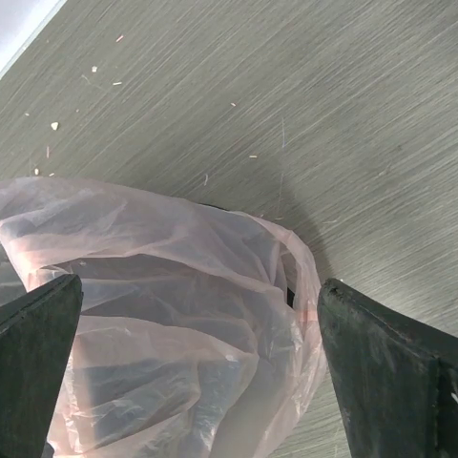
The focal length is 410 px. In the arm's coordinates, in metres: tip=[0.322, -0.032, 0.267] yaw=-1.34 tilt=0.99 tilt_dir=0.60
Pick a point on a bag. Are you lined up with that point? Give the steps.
Bag: pixel (194, 374)
Spot straight below the gripper: (337, 258)
Offset right in the image ≈ -0.028 m
Offset up in the image ≈ -0.049 m
Image right, in the arm's axes = (cos(yaw), sin(yaw)) = (cos(-1.34), sin(-1.34)) = (0.229, -0.973)
Image up, in the arm's axes = (-sin(yaw), cos(yaw)) = (0.973, 0.229)
Move = offset right * image right + offset up * image up = -0.028 * (0.229, -0.973) + (-0.049) * (0.973, 0.229) = (-0.054, 0.016) m
Target = tip + move = (0.322, -0.032) + (-0.054, 0.016) = (0.268, -0.016) m
Length of the move = sqrt((-0.054)^2 + 0.016^2) = 0.056 m
Lined up (within 0.02 m)? 0.056 >= 0.02, so no
